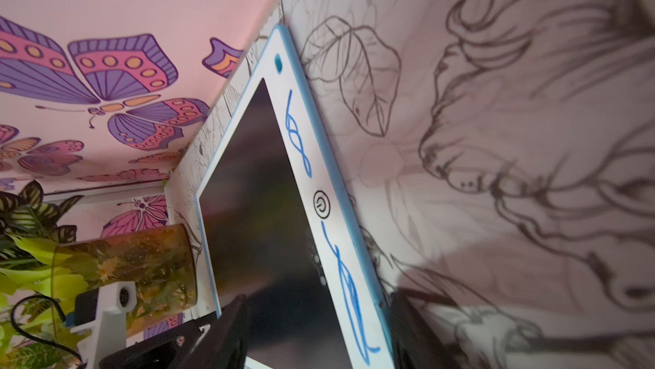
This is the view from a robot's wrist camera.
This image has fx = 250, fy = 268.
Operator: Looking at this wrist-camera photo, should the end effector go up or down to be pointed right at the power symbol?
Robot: up
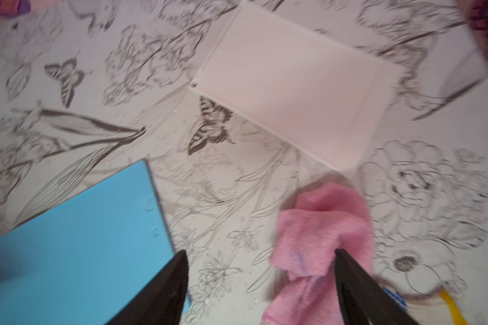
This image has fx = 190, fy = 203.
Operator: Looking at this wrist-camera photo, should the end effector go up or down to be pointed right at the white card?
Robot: up
